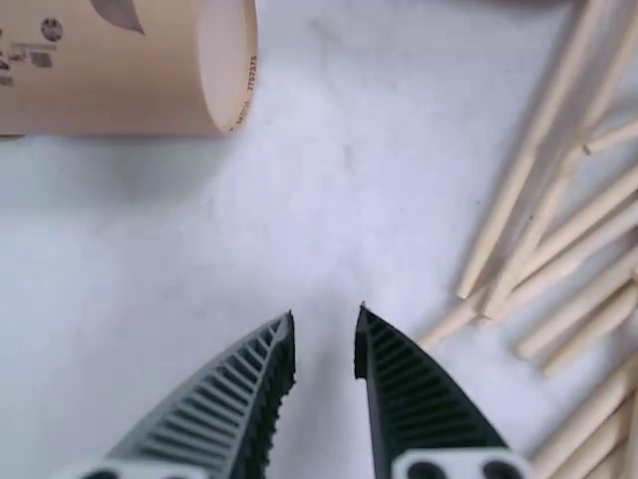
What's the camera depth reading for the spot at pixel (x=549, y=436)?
about 5.2 inches

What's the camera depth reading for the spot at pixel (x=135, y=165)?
about 7.0 inches

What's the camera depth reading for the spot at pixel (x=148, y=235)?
about 6.8 inches

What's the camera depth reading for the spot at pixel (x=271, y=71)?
about 6.7 inches

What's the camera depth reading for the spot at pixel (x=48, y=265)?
about 7.1 inches

